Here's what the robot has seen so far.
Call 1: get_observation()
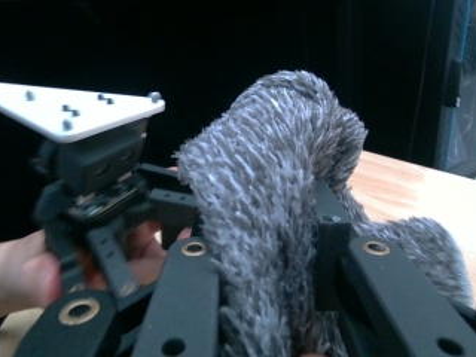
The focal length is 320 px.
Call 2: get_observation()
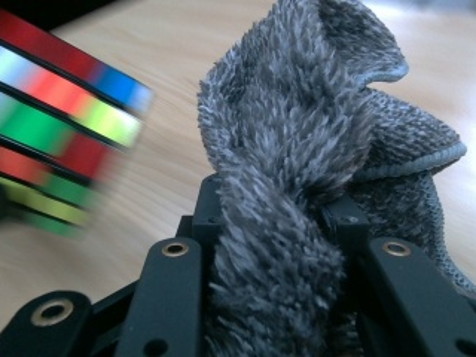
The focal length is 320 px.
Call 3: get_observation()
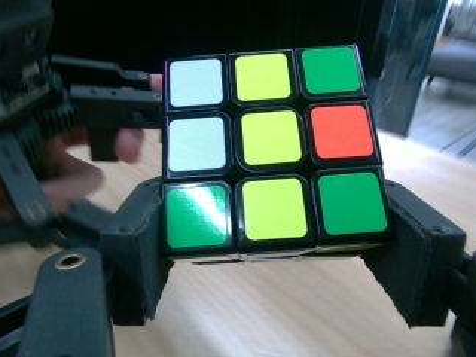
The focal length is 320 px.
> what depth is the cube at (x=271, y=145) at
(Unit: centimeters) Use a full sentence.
In this image, the depth of the cube at (x=271, y=145) is roughly 8.7 cm.
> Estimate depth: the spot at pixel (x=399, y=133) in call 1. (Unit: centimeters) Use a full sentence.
The range from the camera to the spot at pixel (x=399, y=133) in call 1 is 134.6 cm.
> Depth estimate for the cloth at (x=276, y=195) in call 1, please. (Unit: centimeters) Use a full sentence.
The camera sees the cloth at (x=276, y=195) in call 1 at a depth of 7.6 cm.
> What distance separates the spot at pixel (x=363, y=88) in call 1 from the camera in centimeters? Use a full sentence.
The estimated depth of the spot at pixel (x=363, y=88) in call 1 from the camera is 136.7 cm.
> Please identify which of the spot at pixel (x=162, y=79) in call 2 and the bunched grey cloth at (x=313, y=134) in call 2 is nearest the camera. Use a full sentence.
Of the spot at pixel (x=162, y=79) in call 2 and the bunched grey cloth at (x=313, y=134) in call 2, the lower depth value goes to the bunched grey cloth at (x=313, y=134) in call 2.
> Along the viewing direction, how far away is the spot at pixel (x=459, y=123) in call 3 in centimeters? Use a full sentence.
Measured from the camera, the spot at pixel (x=459, y=123) in call 3 is 222.8 cm away.
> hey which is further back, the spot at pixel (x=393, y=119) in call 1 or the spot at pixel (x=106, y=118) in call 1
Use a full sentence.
Of the spot at pixel (x=393, y=119) in call 1 and the spot at pixel (x=106, y=118) in call 1, the more distant from the viewpoint is the spot at pixel (x=393, y=119) in call 1.
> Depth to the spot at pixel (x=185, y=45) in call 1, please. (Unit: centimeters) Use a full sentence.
Along the camera's viewing axis, the spot at pixel (x=185, y=45) in call 1 is 106.6 cm out.
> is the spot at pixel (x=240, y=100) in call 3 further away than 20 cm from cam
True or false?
False.
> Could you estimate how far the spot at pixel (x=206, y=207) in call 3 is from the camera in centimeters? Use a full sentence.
The z-distance from the camera to the spot at pixel (x=206, y=207) in call 3 is 8.4 cm.
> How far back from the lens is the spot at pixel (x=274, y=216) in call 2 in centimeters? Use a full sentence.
Along the camera's viewing axis, the spot at pixel (x=274, y=216) in call 2 is 7.2 cm out.
